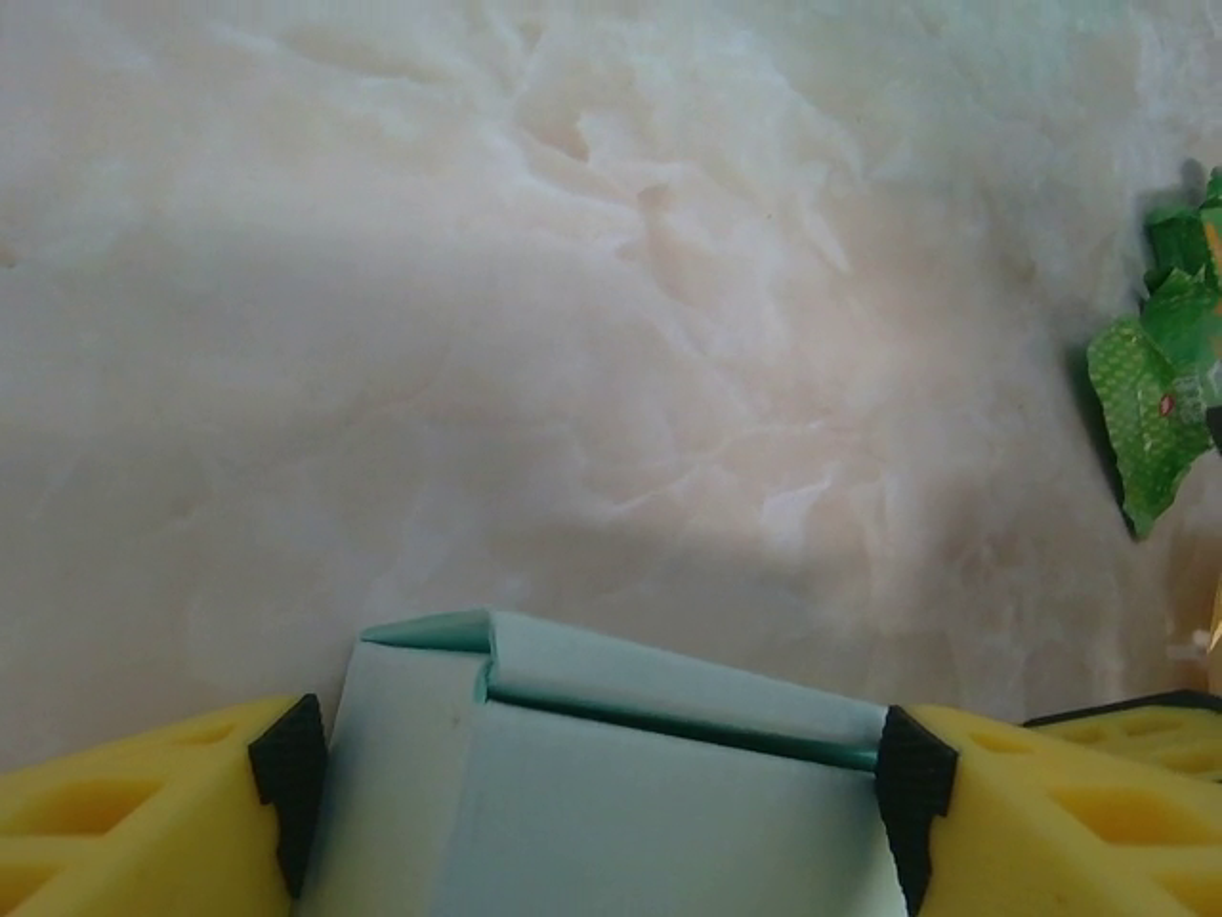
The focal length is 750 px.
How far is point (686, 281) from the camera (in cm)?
14.2
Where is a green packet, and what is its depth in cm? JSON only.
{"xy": [1156, 363], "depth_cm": 22.0}
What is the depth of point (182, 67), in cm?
9.8
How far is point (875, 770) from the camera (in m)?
0.096
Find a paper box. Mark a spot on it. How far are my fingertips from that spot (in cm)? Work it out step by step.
Where the fingertips would meet: at (604, 739), depth ≈ 9.4 cm
Paper box: at (531, 768), depth ≈ 7.1 cm
Ahead = object depth - fingertip depth = 7.1 - 9.4 = -2.3 cm
Right of the fingertips ≈ -0.7 cm
Down from the fingertips ≈ -0.5 cm
Straight-line distance = √(ahead² + right² + down²) = √((-2.3)² + (-0.7)² + (-0.5)²) = 2.5 cm
